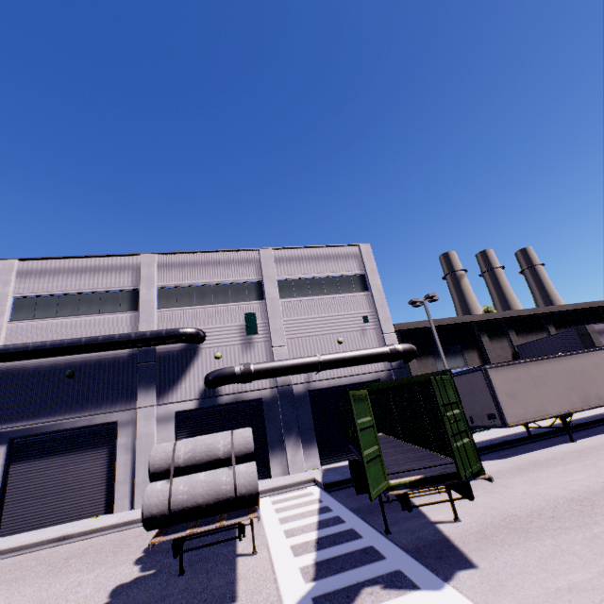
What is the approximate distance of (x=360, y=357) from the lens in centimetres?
1922

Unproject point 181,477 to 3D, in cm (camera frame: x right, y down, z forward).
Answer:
(-266, 387, 668)

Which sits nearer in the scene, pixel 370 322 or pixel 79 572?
pixel 79 572

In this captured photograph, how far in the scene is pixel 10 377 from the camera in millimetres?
16594

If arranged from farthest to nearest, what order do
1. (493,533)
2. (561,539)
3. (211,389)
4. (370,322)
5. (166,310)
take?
(370,322)
(166,310)
(211,389)
(493,533)
(561,539)

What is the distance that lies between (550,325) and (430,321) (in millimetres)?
25716

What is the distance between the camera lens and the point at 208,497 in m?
6.30

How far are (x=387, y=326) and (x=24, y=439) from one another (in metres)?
22.4

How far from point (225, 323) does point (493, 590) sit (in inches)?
684

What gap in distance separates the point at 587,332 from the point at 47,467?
41.8 meters

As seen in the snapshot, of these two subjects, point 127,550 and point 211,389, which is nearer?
point 127,550

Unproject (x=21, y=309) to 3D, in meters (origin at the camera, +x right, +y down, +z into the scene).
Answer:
(-16.82, 0.42, 18.09)

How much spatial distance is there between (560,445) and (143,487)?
67.0 feet

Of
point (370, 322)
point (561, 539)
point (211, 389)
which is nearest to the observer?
point (561, 539)

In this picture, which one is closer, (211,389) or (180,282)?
(211,389)

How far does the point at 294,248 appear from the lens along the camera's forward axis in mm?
23125

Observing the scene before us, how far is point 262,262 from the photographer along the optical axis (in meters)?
22.0

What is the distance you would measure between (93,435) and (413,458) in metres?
16.9

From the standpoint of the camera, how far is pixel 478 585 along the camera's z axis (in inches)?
207

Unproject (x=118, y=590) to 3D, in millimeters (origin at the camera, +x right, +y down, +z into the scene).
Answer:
(-4542, 7134, 7473)

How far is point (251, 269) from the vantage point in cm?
2181

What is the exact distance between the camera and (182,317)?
19578 mm

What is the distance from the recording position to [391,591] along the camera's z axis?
18.1ft
